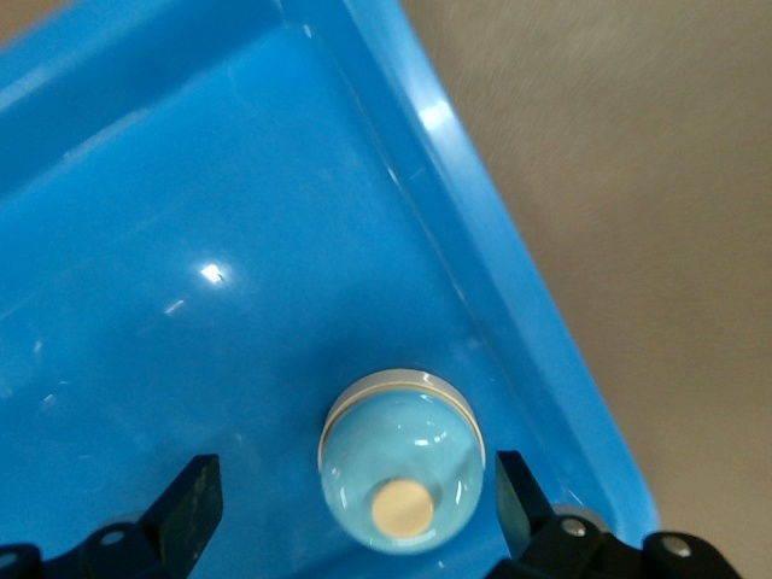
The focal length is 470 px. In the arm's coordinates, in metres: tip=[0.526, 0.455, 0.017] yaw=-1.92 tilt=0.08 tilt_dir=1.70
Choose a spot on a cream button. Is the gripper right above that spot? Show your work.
Cream button: pixel (403, 506)
Where the gripper would land: (358, 461)
Gap right in the image ≈ 0.016 m
Gap up in the image ≈ -0.007 m
Image right, in the arm's axes = (cos(yaw), sin(yaw)) = (cos(-1.92), sin(-1.92)) = (-0.342, -0.940)
Image up, in the arm's axes = (-sin(yaw), cos(yaw)) = (0.940, -0.342)
Move = gap right · image right + gap up · image up = 0.016 · (-0.342, -0.940) + (-0.007) · (0.940, -0.342) = (-0.012, -0.013) m
New position = tip + move = (0.526, 0.455) + (-0.012, -0.013) = (0.514, 0.442) m
Distance to move = √((-0.012)² + (-0.013)²) = 0.018 m
Lined up (within 0.02 m)? 0.018 < 0.02, so yes
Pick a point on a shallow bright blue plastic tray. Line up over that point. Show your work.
Shallow bright blue plastic tray: pixel (278, 145)
Where the gripper would land: (358, 461)
Gap right in the image ≈ -0.029 m
Gap up in the image ≈ 0.111 m
Image right, in the arm's axes = (cos(yaw), sin(yaw)) = (cos(-1.92), sin(-1.92)) = (-0.342, -0.940)
Image up, in the arm's axes = (-sin(yaw), cos(yaw)) = (0.940, -0.342)
Move = gap right · image right + gap up · image up = -0.029 · (-0.342, -0.940) + 0.111 · (0.940, -0.342) = (0.114, -0.011) m
New position = tip + move = (0.526, 0.455) + (0.114, -0.011) = (0.640, 0.444) m
Distance to move = √(0.114² + (-0.011)²) = 0.115 m
Lined up before the move (within 0.02 m)? 0.115 ≥ 0.02, so no
